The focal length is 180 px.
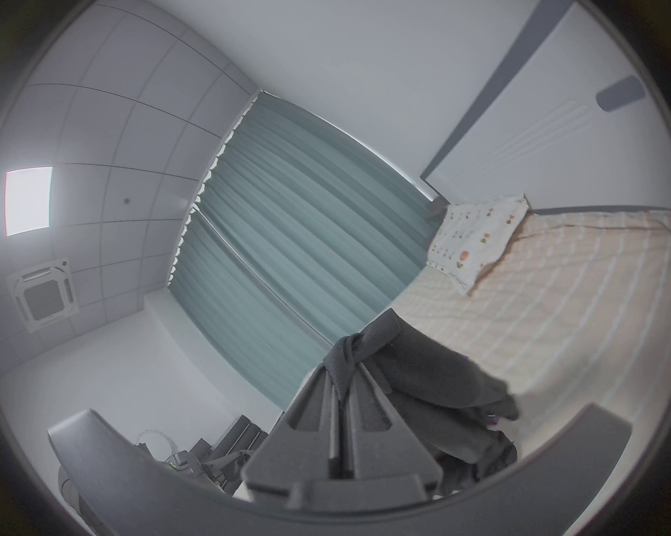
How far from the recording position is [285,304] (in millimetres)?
1928

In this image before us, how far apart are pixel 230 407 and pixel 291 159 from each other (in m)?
3.234

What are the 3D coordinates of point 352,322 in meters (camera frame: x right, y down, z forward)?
(0.177, 0.557, 1.804)

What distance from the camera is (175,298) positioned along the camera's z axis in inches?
96.44

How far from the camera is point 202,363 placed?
2.075 meters

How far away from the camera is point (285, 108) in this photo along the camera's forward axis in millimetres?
1509

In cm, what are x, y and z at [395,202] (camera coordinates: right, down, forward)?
(53.7, -58.7, 151.6)

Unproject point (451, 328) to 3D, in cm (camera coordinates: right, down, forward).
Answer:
(41.4, 21.4, 55.8)

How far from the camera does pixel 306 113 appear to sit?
148.6 centimetres

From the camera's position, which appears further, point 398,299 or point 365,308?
point 365,308

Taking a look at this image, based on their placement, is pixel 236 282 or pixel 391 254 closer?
pixel 391 254

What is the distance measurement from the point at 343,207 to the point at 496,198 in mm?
1218

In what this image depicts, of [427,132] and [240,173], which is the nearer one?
[427,132]

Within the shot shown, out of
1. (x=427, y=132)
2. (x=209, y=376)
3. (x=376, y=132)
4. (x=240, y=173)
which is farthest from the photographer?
(x=209, y=376)

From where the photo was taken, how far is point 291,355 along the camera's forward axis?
81.61 inches

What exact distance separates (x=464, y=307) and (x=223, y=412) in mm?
3219

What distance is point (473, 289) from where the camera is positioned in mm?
589

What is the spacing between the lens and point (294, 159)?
63.27 inches

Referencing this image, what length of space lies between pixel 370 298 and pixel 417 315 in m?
0.875

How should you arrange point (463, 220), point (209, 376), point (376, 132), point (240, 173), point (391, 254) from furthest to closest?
point (209, 376), point (240, 173), point (391, 254), point (376, 132), point (463, 220)

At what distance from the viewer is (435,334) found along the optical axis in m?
0.616

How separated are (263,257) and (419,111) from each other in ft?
5.957

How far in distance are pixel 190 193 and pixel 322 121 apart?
1836mm
